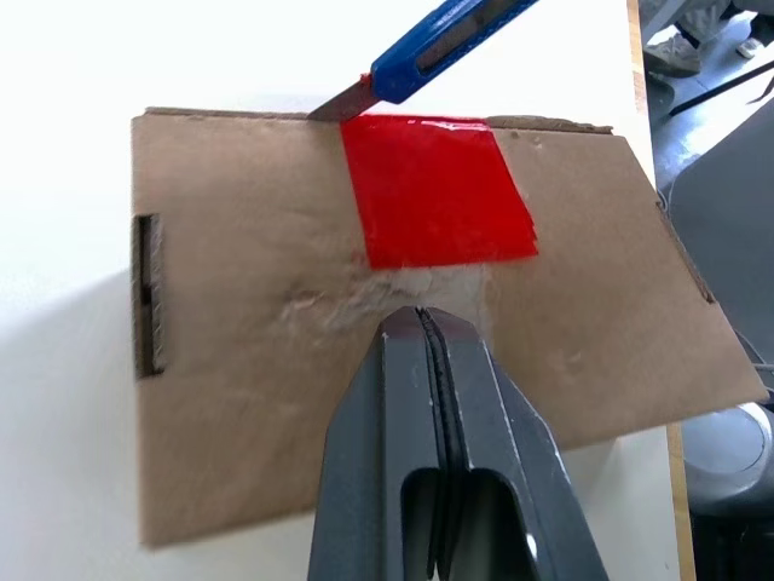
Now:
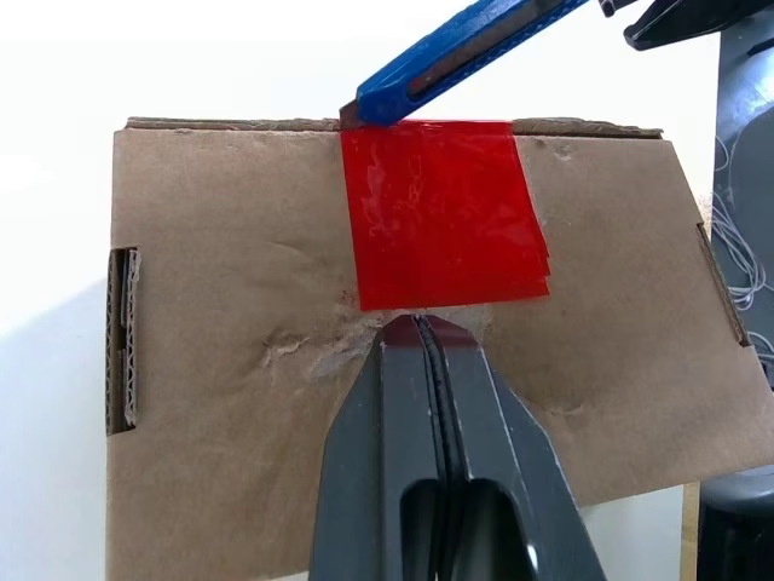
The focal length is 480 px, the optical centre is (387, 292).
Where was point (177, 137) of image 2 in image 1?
[191, 122]
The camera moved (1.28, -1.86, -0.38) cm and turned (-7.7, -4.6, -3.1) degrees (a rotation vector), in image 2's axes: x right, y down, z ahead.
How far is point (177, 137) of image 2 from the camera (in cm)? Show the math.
In image 1: (191, 122)
Lens distortion: small
Without the rotation = (191, 122) rotated by (7.7, 4.6, 3.1) degrees = (236, 42)
Disparity in y = 42 - 137 = -95 px
Pixels from centre = 42 - 292 = -250 px
Depth = (focal length * move down - pixels from centre * move ahead) / disparity = (480 * (-1.86) - (-250) * (-0.38)) / (-95) = (-892.8 - 95) / (-95) = -987.8 / (-95) = 10.4 cm
